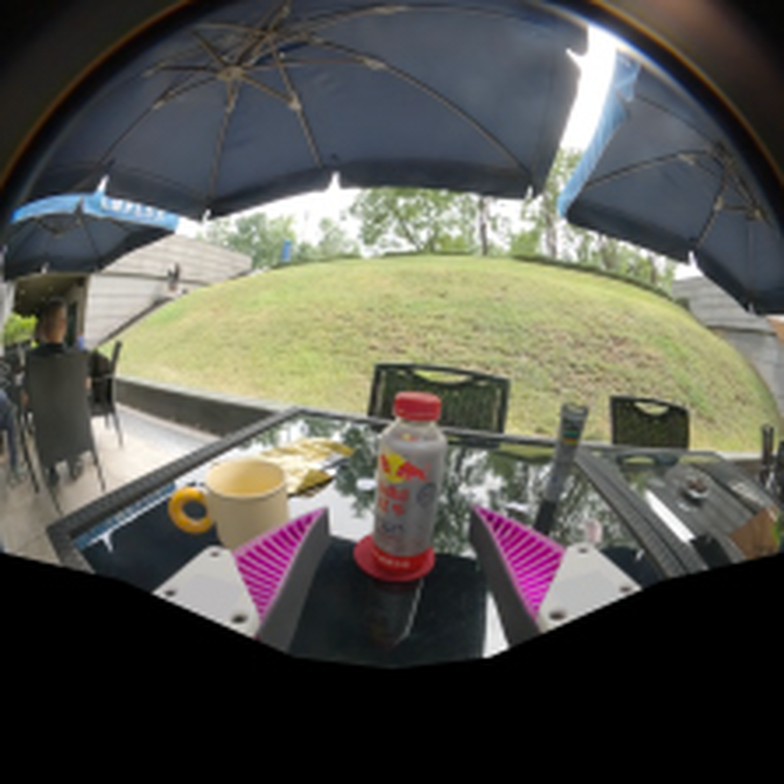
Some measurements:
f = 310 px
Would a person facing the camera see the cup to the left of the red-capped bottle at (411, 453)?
no
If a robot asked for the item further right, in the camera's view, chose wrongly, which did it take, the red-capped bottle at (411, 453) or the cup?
the cup
